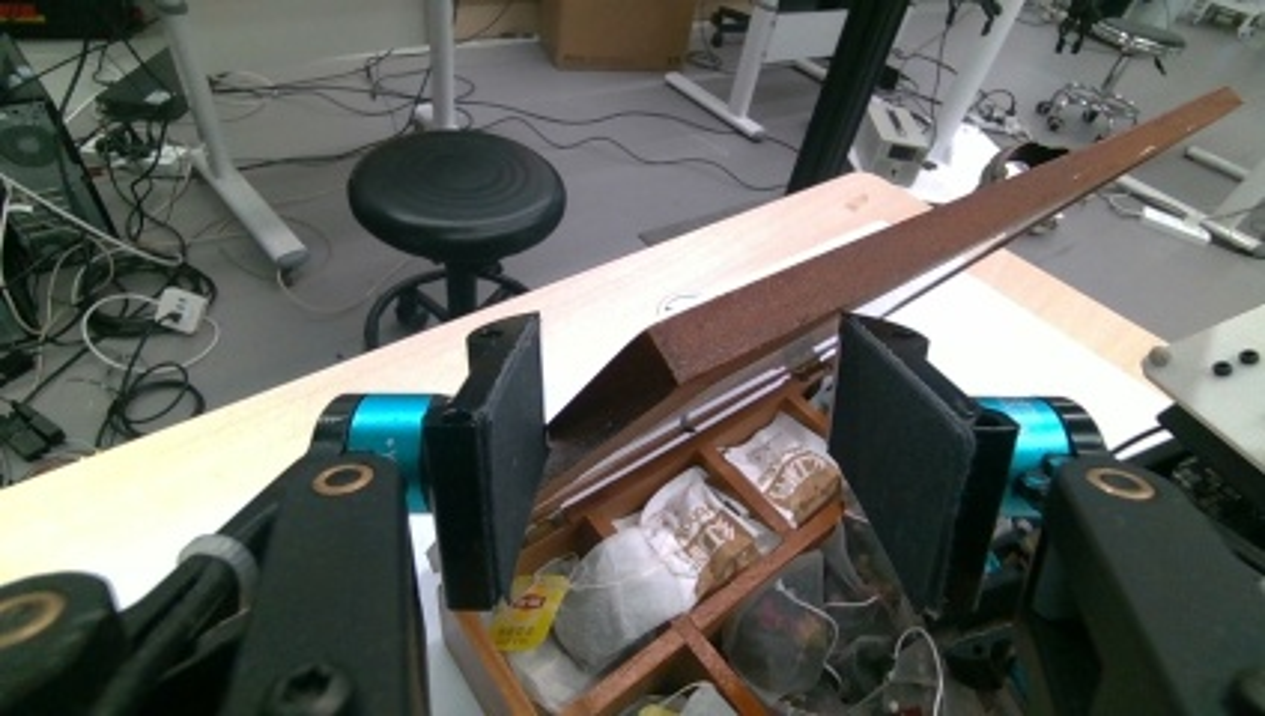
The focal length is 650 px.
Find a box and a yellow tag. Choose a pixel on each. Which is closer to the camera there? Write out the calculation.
Box: at (598, 34), depth ≈ 225.8 cm
Yellow tag: at (523, 619), depth ≈ 23.7 cm
Comparison: 23.7 < 225.8
Answer: yellow tag
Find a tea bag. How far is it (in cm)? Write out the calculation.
Position in the image: (783, 460)
Edges: (758, 433), (826, 501)
Size in the image = √((826 − 758)² + (501 − 433)²) = 96 px
Real size ≈ 4.4 cm
Depth = focal length × real size / size in the image = 650 × 4.4 / 96 = 29.8 cm
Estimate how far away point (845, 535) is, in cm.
27.5
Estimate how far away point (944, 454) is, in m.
0.077
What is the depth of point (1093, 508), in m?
0.065
